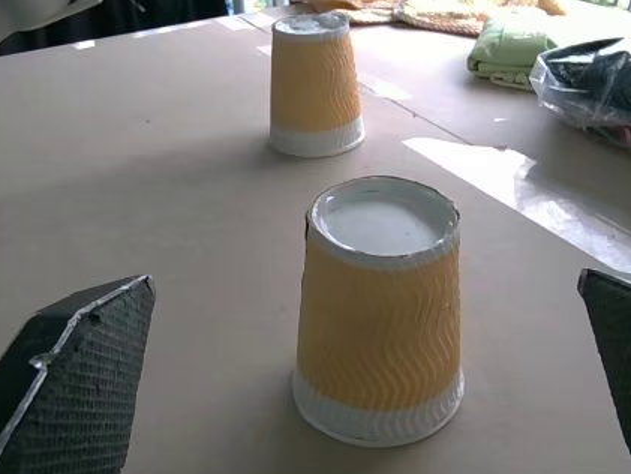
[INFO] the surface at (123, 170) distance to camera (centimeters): 41.6
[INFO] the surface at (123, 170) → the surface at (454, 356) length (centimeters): 28.4
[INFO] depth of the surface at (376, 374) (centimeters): 21.3
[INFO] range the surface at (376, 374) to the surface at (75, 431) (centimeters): 15.3
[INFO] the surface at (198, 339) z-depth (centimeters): 27.5
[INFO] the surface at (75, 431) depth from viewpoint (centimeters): 7.1
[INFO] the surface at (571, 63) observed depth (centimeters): 41.3
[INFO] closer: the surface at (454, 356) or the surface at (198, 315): surface at (454, 356)
